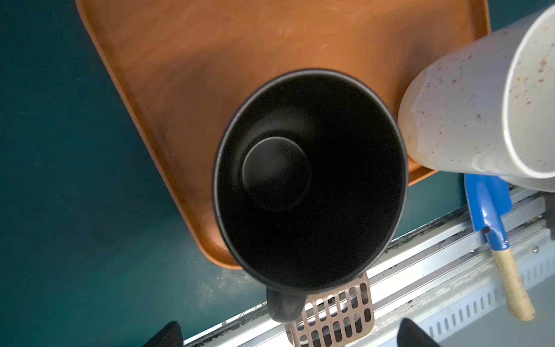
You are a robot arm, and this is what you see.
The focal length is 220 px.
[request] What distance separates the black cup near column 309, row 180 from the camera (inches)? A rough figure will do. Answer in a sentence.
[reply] The black cup near column 309, row 180 has a depth from the camera of 7 inches.
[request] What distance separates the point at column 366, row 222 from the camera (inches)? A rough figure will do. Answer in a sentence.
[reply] The point at column 366, row 222 has a depth from the camera of 5 inches.
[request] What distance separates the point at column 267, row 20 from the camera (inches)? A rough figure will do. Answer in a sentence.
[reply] The point at column 267, row 20 has a depth from the camera of 7 inches.
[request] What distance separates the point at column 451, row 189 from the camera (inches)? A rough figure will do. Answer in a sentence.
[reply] The point at column 451, row 189 has a depth from the camera of 9 inches.
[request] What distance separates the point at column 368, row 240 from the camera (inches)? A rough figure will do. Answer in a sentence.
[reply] The point at column 368, row 240 has a depth from the camera of 4 inches.
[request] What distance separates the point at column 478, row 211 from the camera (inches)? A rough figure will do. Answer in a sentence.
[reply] The point at column 478, row 211 has a depth from the camera of 9 inches.
